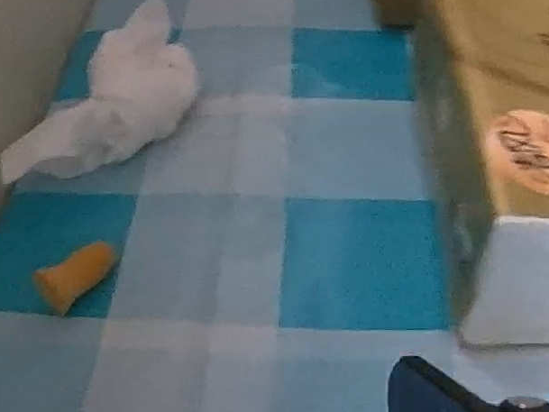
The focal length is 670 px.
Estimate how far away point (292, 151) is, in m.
0.262
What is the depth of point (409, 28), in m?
0.312
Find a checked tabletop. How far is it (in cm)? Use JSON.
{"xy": [252, 177], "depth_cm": 25.5}
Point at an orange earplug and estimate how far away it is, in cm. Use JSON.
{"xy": [74, 273], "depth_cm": 22.1}
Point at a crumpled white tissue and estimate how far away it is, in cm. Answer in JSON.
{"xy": [122, 100], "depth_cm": 25.5}
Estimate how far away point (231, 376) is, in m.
0.200
